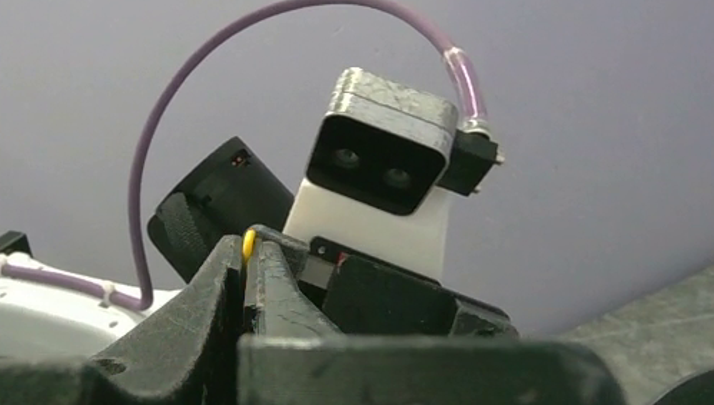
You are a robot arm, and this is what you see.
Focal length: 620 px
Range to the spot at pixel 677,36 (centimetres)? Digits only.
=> 77
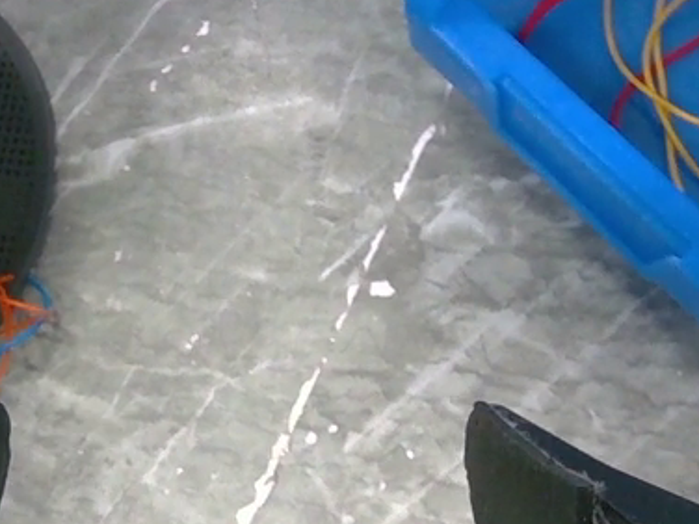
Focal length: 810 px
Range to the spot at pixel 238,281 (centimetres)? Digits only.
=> 31
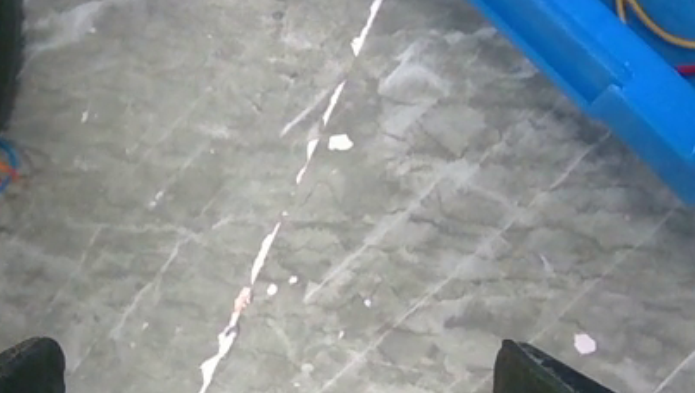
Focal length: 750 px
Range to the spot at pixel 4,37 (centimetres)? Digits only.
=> 31
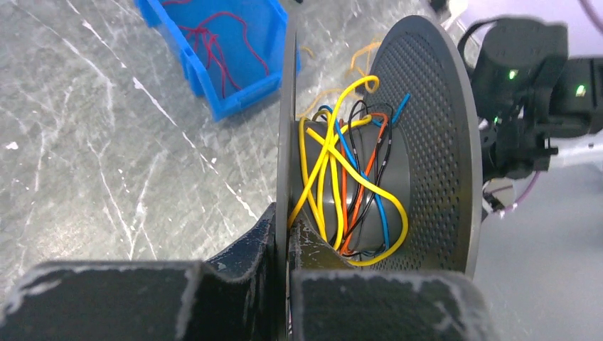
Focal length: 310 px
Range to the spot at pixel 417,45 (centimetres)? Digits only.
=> 15
